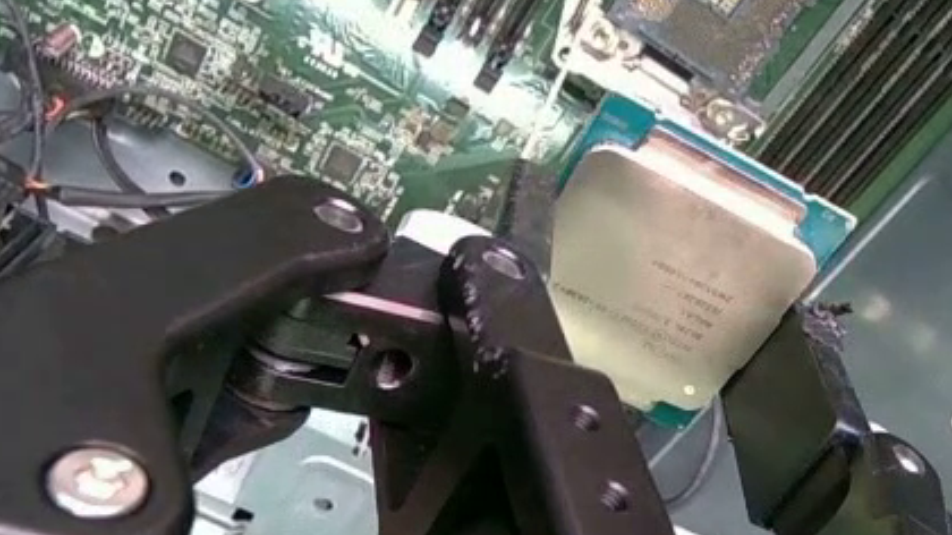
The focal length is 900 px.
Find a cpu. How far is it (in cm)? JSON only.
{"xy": [683, 291], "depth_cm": 14.6}
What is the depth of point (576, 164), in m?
0.133
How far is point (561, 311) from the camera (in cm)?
14.9
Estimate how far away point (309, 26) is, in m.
0.280
